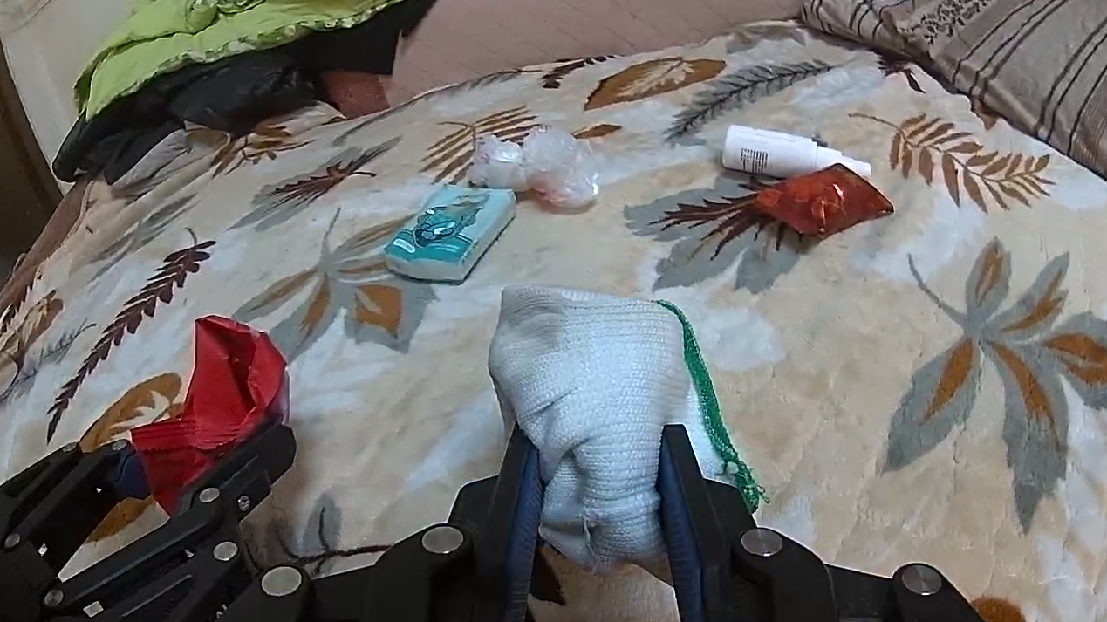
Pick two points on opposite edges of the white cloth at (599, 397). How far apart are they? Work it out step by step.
True size ~ 6.3 cm
Edges: (567, 289), (650, 569)
Apparent size = sqrt((650 - 567)**2 + (569 - 289)**2) = 292 px
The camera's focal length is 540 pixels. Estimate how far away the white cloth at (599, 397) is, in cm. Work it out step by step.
Depth = focal length * true size / apparent size = 540 * 6.3 / 292 = 11.7 cm
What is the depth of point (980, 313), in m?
0.21
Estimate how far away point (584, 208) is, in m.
0.33
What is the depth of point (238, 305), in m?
0.30
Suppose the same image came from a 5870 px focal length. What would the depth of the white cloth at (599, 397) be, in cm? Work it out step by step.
Depth = focal length * true size / apparent size = 5870 * 6.3 / 292 = 126.6 cm
